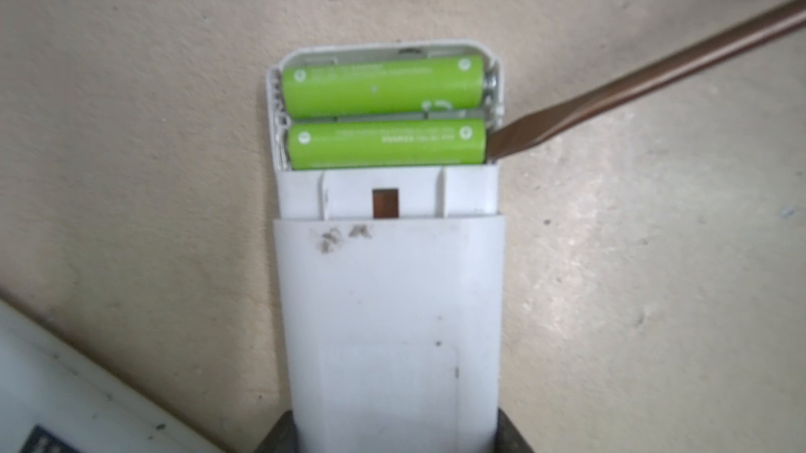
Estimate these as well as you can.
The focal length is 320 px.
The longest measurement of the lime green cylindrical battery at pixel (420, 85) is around 41mm.
